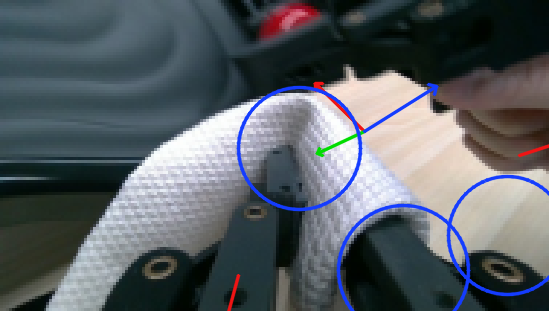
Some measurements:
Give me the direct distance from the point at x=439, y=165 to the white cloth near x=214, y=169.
27.5 centimetres
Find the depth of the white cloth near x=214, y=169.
8.5 centimetres
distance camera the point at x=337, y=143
8.4 centimetres
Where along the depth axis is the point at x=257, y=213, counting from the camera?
7.3 centimetres
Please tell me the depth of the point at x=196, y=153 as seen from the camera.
8.4 centimetres
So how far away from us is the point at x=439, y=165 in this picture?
28.6 centimetres
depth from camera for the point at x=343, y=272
7.4 centimetres
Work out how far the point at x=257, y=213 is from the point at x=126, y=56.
10.7 centimetres
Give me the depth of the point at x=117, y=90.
12.5 centimetres
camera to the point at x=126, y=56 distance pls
13.1 centimetres
